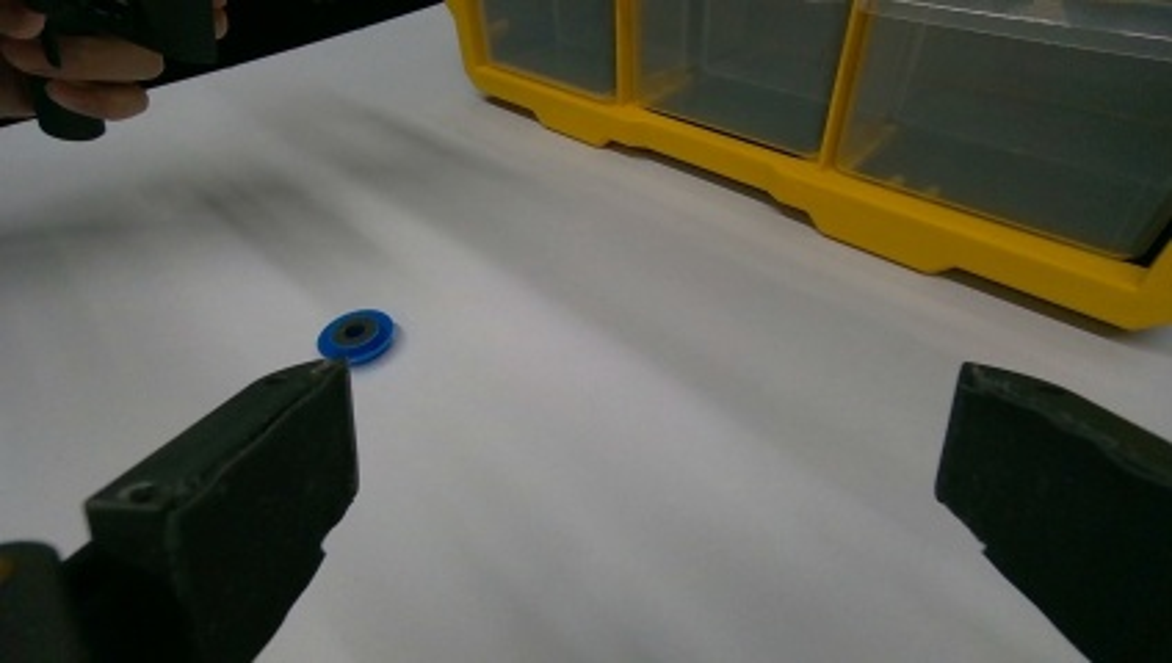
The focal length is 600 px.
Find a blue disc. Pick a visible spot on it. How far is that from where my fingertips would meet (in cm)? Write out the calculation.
Where the fingertips would meet: pixel (632, 377), depth ≈ 11.2 cm
Blue disc: pixel (357, 335), depth ≈ 23.6 cm
Forward = object depth − fingertip depth = 23.6 − 11.2 = 12.4 cm
Right of the fingertips ≈ -9.8 cm
Down from the fingertips ≈ -0.7 cm
Straight-line distance = √(forward² + right² + down²) = √(12.4² + (-9.8)² + (-0.7)²) = 15.8 cm
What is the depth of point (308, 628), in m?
0.159
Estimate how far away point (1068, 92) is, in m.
0.193
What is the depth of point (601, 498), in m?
0.182
